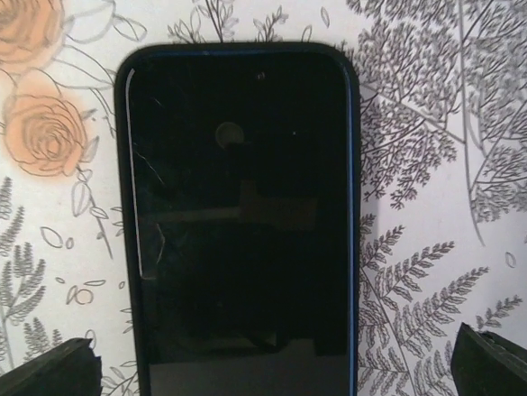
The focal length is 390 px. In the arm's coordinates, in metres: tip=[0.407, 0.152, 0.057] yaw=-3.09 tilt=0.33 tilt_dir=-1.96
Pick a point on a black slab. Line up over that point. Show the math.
Black slab: at (240, 244)
Spot straight below the gripper: (268, 302)
Error right in the image ≈ -0.010 m
Error up in the image ≈ 0.021 m
Image right, in the arm's axes = (cos(yaw), sin(yaw)) = (cos(-3.09), sin(-3.09)) = (-0.999, -0.052)
Image up, in the arm's axes = (-sin(yaw), cos(yaw)) = (0.052, -0.999)
Move = error right × image right + error up × image up = -0.010 × (-0.999, -0.052) + 0.021 × (0.052, -0.999) = (0.011, -0.020) m
New position = tip + move = (0.407, 0.152) + (0.011, -0.020) = (0.418, 0.132) m
Length of the move = √(0.011² + (-0.020)²) = 0.023 m
Lined up already (within 0.02 m)? 0.023 ≥ 0.02, so no
